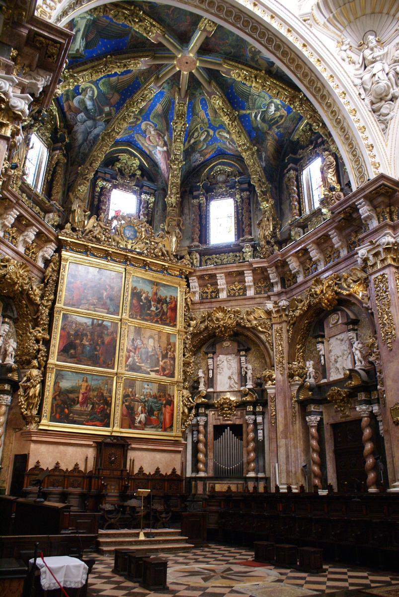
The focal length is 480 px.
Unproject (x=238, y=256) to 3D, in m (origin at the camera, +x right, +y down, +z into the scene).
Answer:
(1.65, -1.76, 20.02)

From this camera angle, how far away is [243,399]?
18.0 metres

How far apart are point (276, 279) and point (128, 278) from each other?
5.78 meters

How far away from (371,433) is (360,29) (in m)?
13.4

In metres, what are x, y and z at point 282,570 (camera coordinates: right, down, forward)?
(1.69, 5.53, 9.70)

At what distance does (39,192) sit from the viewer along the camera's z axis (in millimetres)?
17516

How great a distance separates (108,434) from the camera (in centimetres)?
1598

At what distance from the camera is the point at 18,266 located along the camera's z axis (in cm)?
1502

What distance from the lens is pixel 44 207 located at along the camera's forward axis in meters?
17.5

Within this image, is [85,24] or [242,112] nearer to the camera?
[85,24]

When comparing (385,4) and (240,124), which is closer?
(385,4)

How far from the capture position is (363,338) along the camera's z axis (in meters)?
15.0

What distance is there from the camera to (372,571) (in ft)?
31.6

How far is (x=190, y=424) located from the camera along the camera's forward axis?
18.1 m

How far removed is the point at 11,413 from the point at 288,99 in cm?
1443

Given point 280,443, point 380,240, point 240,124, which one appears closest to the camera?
point 380,240

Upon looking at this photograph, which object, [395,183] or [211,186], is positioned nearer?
[395,183]

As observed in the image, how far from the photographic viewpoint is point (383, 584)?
26.7 feet

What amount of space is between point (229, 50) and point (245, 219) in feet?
21.5

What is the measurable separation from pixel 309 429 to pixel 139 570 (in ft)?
29.4

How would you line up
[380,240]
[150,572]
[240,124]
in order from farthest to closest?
[240,124] → [380,240] → [150,572]

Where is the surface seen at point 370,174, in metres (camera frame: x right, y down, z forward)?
(5.31, -3.85, 14.84)

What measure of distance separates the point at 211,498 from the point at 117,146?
14984mm
